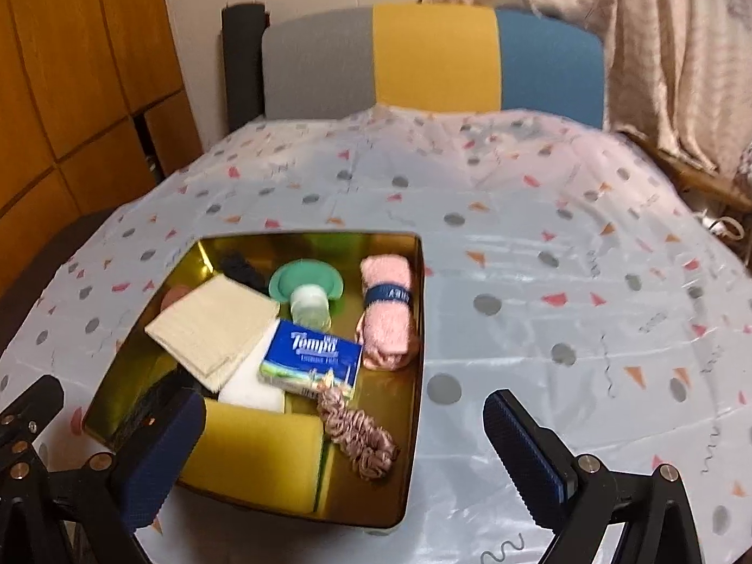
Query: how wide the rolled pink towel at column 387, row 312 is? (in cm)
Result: approximately 4.1 cm
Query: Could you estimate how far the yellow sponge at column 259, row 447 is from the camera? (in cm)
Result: approximately 20.4 cm
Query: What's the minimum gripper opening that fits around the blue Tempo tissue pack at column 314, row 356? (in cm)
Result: approximately 7.2 cm
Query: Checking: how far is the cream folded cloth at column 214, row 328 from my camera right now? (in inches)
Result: approximately 10.8 in
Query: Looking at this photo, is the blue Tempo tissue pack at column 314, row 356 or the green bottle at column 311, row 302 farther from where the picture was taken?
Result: the green bottle
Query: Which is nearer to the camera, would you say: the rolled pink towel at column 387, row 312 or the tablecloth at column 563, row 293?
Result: the rolled pink towel
